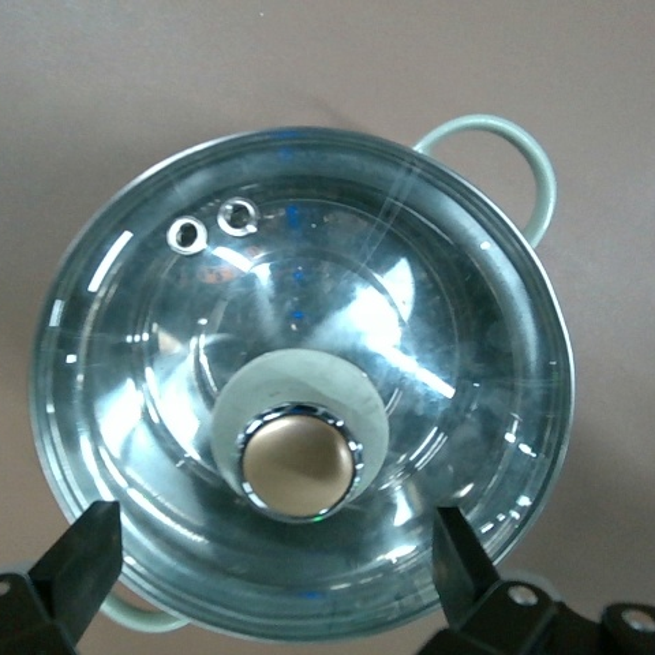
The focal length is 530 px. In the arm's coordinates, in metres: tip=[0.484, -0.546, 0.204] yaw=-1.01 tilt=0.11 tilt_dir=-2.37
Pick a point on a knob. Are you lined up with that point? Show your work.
Knob: at (302, 461)
Spot straight below the gripper: (279, 509)
Gap right in the picture ≈ 0.008 m
Gap up in the picture ≈ 0.016 m
Picture right, in the arm's axes = (cos(yaw), sin(yaw)) = (cos(-1.01), sin(-1.01)) = (0.532, -0.847)
Picture up, in the arm's axes = (-sin(yaw), cos(yaw)) = (0.847, 0.532)
Move = gap right * picture right + gap up * picture up = 0.008 * (0.532, -0.847) + 0.016 * (0.847, 0.532) = (0.018, 0.002) m
Goal = tip + move = (0.484, -0.546) + (0.018, 0.002) = (0.502, -0.544) m
Distance to move = sqrt(0.018^2 + 0.002^2) = 0.018 m
Lined up (within 0.02 m)? 0.018 < 0.02, so yes
